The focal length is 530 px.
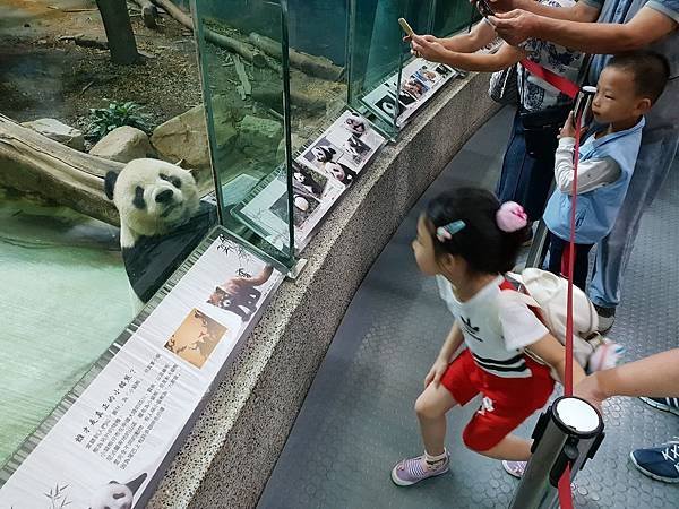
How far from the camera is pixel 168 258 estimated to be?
1.38 m

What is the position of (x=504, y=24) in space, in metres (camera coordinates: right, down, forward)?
(0.44, -0.61, 1.42)

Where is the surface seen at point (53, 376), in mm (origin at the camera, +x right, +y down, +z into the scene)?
(-587, 250, 1090)

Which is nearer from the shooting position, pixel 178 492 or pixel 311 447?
pixel 178 492

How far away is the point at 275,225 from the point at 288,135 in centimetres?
30

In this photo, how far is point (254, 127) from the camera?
1526 millimetres

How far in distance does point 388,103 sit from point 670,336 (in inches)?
63.2

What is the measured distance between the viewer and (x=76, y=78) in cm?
124

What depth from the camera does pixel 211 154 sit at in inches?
58.6

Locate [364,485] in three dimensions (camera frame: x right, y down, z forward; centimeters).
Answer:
(7, 68, 155)

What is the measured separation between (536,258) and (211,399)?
54.2 inches

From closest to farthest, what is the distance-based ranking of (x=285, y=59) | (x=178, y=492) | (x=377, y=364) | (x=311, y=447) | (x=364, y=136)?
1. (x=178, y=492)
2. (x=285, y=59)
3. (x=311, y=447)
4. (x=377, y=364)
5. (x=364, y=136)

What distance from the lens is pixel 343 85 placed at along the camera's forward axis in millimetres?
2500

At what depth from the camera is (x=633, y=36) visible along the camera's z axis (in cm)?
133

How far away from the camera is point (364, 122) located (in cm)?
247

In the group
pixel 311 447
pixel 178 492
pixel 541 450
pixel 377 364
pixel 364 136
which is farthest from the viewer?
pixel 364 136

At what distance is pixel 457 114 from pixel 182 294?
2.55m

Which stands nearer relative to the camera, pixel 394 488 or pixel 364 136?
pixel 394 488

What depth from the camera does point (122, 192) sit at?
1.25m

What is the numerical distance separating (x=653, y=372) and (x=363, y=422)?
1109mm

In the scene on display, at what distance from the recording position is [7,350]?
1080 millimetres

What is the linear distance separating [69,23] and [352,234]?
117 centimetres

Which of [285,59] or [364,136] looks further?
[364,136]
